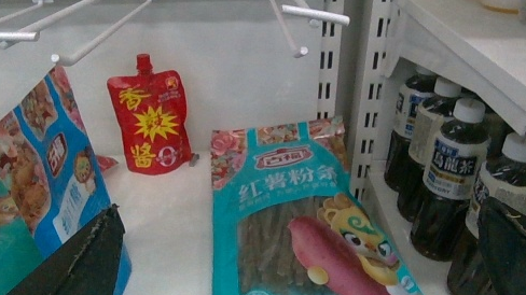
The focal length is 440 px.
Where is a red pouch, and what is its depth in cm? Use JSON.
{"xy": [149, 101], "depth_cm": 58.8}
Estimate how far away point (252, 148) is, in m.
0.638
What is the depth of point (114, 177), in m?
0.628
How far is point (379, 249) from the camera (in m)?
0.458
